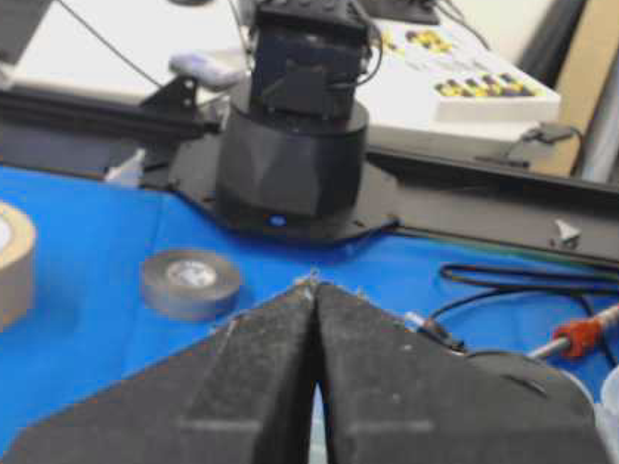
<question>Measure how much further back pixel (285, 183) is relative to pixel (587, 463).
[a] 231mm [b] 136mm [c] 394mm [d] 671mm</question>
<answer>d</answer>
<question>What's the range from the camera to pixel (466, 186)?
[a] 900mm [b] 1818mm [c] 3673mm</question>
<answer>a</answer>
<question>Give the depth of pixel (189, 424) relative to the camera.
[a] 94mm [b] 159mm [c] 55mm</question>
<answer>a</answer>
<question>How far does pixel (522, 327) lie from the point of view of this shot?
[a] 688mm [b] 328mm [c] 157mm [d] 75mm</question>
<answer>a</answer>
